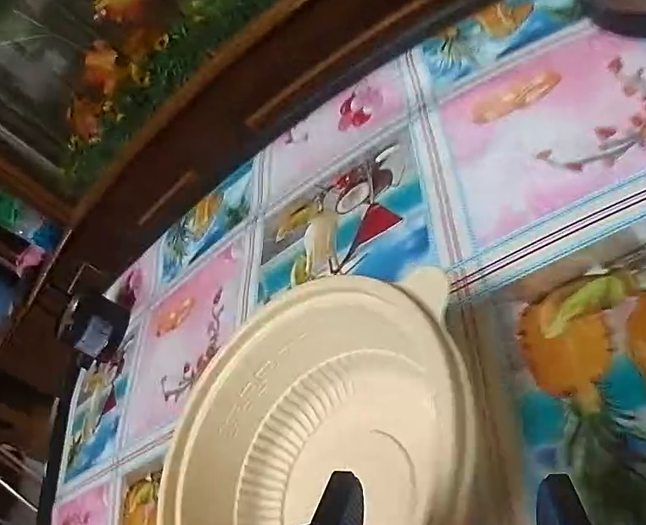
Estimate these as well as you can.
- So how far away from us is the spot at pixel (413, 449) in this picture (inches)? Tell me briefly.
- From the viewpoint of this photo, the spot at pixel (413, 449) is 6.9 inches away.
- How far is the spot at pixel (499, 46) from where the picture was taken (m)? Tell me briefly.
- The camera sees the spot at pixel (499, 46) at a depth of 0.313 metres.
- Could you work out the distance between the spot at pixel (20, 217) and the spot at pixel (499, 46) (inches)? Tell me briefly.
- The distance from the spot at pixel (20, 217) to the spot at pixel (499, 46) is 52.5 inches.
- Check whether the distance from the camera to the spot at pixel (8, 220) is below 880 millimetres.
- no
